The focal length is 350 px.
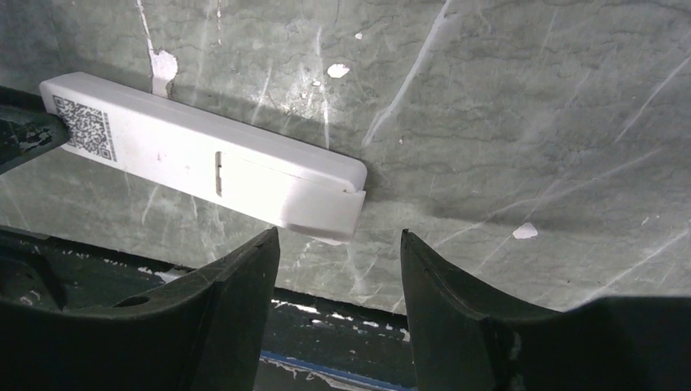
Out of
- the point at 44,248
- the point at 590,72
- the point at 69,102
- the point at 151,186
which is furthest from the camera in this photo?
the point at 44,248

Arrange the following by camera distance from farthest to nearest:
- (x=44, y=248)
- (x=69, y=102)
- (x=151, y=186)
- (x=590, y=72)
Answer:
(x=44, y=248), (x=151, y=186), (x=69, y=102), (x=590, y=72)

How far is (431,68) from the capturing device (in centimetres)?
13.0

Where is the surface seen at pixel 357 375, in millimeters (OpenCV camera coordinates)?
(4, 126, 245)

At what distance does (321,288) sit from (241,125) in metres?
0.106

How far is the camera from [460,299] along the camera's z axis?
0.077 metres

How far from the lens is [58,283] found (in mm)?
277

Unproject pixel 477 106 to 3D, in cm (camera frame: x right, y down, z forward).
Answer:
(4.7, -3.3, 13.3)

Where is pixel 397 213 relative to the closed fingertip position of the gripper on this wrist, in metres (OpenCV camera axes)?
(0.027, -0.010, 0.018)

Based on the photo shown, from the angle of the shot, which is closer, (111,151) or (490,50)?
(490,50)

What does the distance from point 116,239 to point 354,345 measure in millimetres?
172

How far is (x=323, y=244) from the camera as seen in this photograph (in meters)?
0.190

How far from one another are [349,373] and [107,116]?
8.37 inches

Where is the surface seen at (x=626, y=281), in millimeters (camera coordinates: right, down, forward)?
(123, 39, 157)

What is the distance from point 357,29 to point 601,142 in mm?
99

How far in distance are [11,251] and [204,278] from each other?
281 mm

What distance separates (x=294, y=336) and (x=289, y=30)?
192 millimetres

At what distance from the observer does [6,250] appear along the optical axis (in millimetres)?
265

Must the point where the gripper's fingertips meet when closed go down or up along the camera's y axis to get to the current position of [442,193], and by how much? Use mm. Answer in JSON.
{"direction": "up", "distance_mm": 19}

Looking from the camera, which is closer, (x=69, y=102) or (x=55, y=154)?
(x=69, y=102)

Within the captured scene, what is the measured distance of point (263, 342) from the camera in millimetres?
253

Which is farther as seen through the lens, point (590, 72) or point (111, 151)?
point (111, 151)

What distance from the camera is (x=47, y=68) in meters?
0.171

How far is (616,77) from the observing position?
0.384 feet

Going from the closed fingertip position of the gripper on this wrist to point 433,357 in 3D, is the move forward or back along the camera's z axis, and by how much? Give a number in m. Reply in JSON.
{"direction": "back", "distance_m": 0.061}

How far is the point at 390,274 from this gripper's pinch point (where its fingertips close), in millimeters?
54

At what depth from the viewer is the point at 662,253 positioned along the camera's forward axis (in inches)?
5.76
